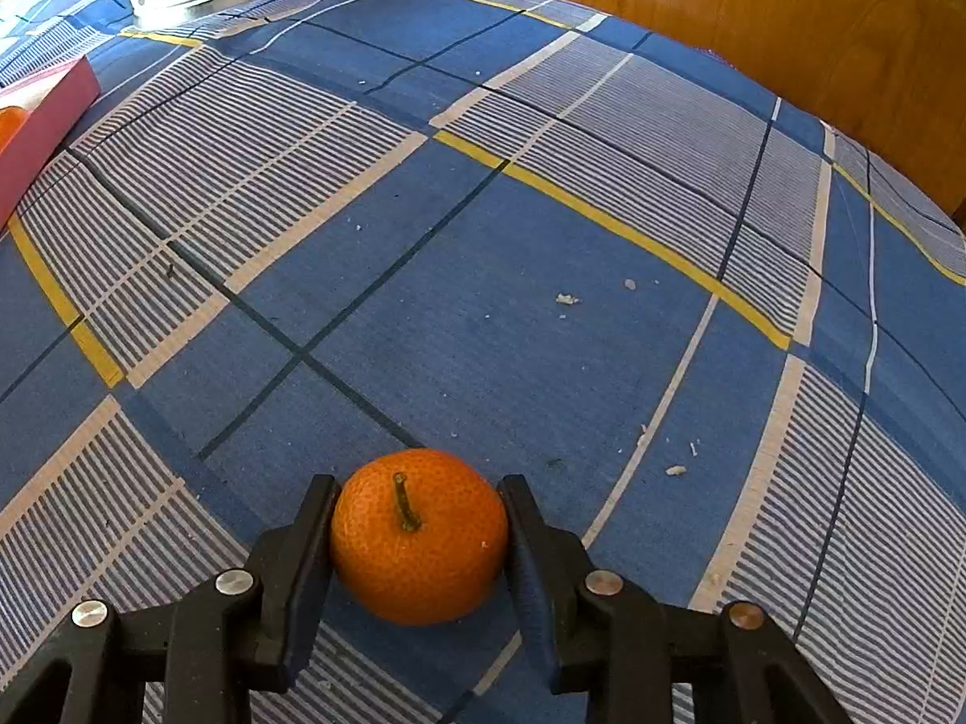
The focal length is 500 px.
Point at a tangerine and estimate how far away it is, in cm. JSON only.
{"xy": [420, 526], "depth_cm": 9.1}
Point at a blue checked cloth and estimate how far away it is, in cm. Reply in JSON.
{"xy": [317, 229], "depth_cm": 16.8}
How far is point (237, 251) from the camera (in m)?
0.164
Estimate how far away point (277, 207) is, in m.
0.174
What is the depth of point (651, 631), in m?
0.063
